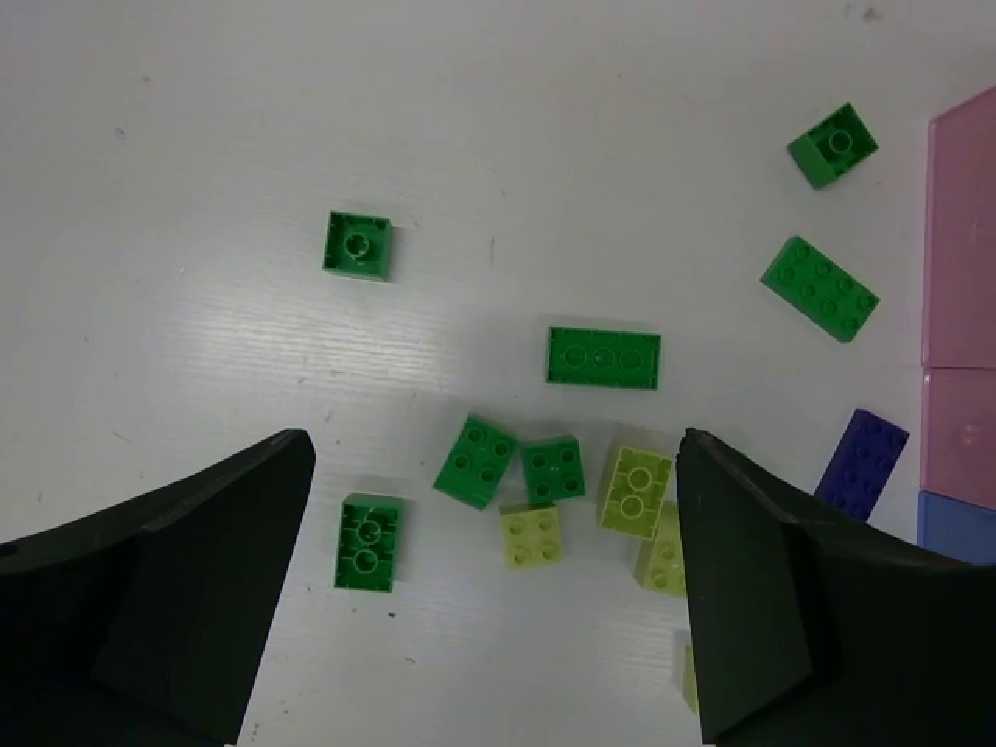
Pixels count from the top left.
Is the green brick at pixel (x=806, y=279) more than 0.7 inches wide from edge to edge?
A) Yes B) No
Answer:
A
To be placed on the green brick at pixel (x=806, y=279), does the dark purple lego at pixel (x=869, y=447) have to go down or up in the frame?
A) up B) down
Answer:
A
